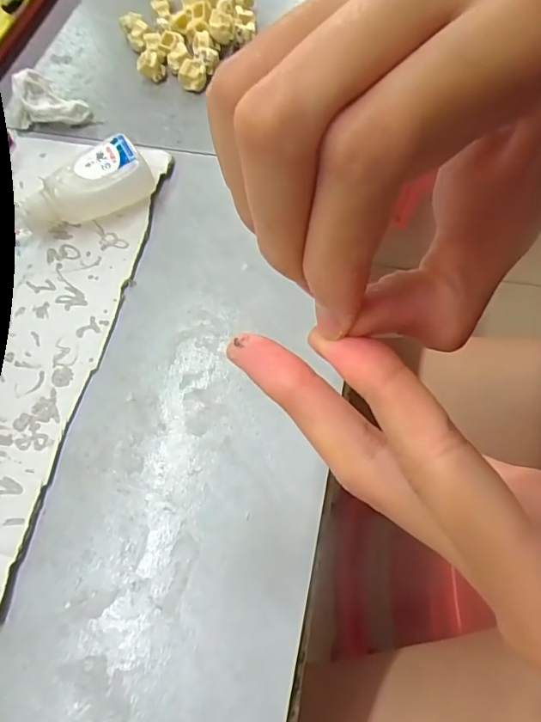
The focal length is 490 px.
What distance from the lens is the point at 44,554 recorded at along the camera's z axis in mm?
192

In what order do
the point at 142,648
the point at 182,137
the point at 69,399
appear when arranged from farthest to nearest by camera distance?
the point at 182,137 → the point at 69,399 → the point at 142,648

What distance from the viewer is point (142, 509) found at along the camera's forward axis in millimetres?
199

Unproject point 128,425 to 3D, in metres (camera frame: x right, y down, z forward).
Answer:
(-0.061, 0.028, 0.213)

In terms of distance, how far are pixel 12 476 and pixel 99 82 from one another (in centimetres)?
24.5

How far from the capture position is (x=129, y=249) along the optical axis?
0.823 feet

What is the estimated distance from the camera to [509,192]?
0.114 meters

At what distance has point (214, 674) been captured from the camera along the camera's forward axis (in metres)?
0.173

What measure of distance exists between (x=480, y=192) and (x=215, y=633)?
0.167 m

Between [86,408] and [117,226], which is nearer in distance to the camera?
[86,408]

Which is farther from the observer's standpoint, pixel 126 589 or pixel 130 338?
pixel 130 338

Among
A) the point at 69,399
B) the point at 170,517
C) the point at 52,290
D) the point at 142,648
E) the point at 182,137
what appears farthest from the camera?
the point at 182,137

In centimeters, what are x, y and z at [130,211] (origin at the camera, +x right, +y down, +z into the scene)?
(-7.4, -7.9, 26.0)

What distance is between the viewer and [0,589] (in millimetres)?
183

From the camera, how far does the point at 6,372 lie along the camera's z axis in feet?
0.736

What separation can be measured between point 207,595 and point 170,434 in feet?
0.214

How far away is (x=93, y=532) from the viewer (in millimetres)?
196

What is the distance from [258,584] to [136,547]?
1.94 inches

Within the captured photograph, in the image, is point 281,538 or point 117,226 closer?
point 281,538

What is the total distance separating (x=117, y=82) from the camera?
1.011 feet

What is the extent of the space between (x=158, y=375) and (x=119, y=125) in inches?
6.53

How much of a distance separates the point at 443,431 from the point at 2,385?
0.195m

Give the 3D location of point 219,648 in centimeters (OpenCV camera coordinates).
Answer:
(-1.8, 10.3, 17.6)
